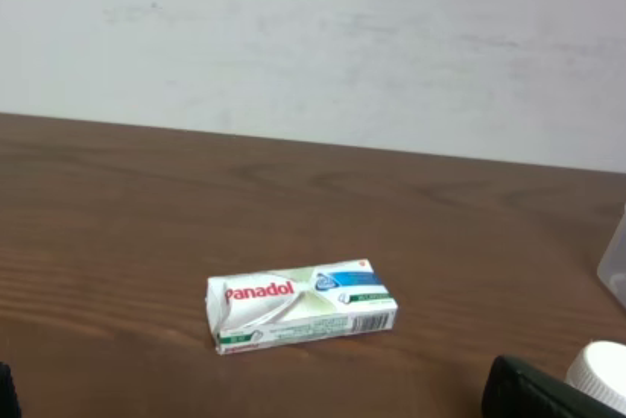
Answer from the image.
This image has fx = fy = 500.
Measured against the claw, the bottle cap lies right.
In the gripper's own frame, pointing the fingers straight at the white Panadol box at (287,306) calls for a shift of 32 millimeters to the right and 125 millimeters down.
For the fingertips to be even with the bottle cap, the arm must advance 65 millimeters.
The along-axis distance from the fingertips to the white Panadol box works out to 189 millimeters.
